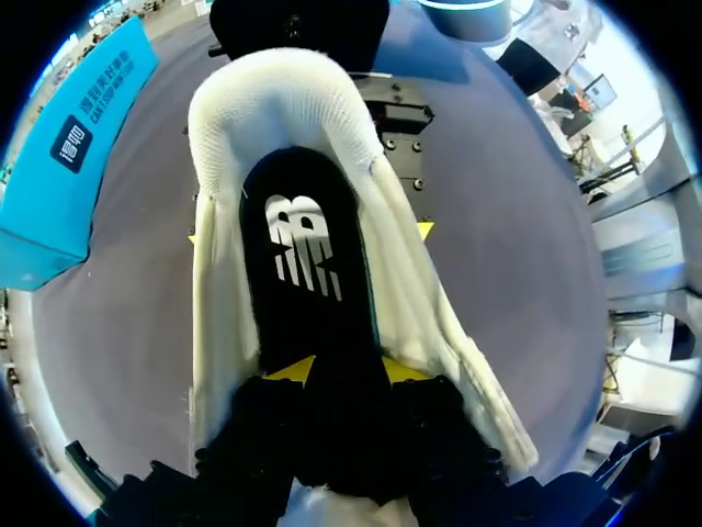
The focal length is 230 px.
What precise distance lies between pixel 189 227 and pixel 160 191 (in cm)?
5.5

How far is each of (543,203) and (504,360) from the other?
0.176 meters

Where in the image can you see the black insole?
[301, 264]

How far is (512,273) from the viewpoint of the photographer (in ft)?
0.536

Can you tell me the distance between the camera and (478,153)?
0.180 m

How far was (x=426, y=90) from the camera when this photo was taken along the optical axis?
0.188m

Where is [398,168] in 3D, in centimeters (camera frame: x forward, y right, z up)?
(10.1, 2.3, 4.7)

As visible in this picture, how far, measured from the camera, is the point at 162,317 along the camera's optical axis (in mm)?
128

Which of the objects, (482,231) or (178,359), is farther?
(482,231)

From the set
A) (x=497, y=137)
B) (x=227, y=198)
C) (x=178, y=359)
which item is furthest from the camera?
(x=497, y=137)

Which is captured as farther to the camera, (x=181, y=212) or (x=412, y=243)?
(x=181, y=212)

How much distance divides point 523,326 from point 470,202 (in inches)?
4.69

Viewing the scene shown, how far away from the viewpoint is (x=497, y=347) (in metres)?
0.152

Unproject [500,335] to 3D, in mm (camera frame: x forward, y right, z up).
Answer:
(154, 123, -54)

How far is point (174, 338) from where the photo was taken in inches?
5.01

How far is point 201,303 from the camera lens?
6.6cm

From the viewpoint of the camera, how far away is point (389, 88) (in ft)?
0.278

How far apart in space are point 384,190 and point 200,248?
56mm
